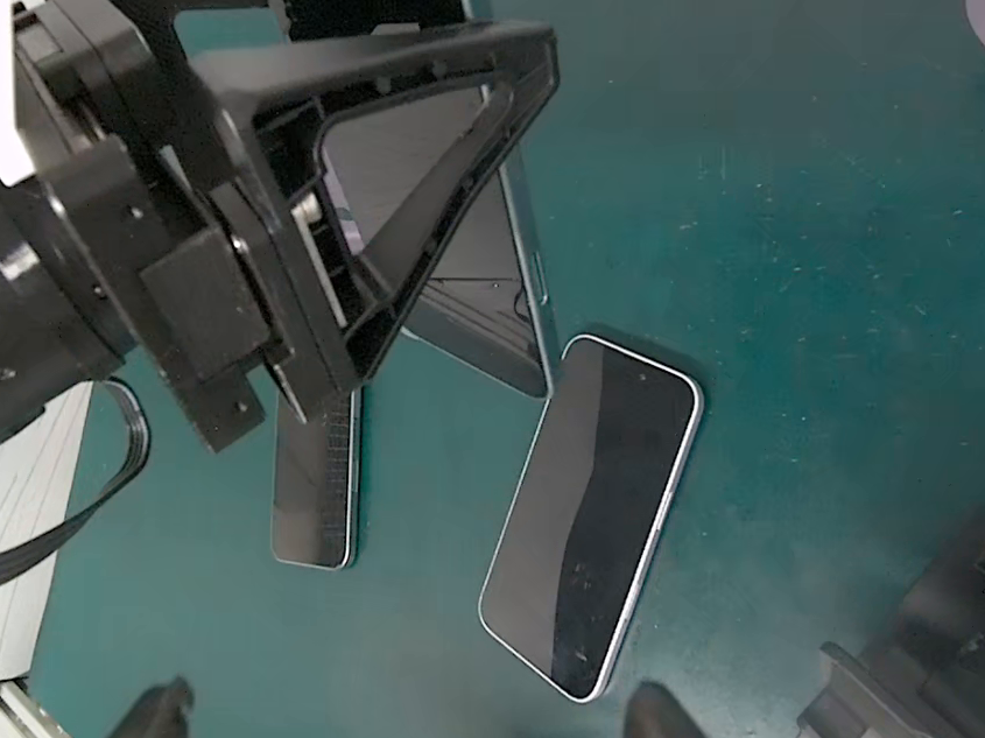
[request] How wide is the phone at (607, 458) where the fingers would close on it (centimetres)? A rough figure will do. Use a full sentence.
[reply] A grasp on the phone at (607, 458) requires a jaw opening of about 7 centimetres.
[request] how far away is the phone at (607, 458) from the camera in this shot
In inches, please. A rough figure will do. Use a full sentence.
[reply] The camera is separated from the phone at (607, 458) by 15 inches.
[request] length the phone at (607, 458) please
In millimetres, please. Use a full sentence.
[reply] The estimated length of the phone at (607, 458) is 149 millimetres.
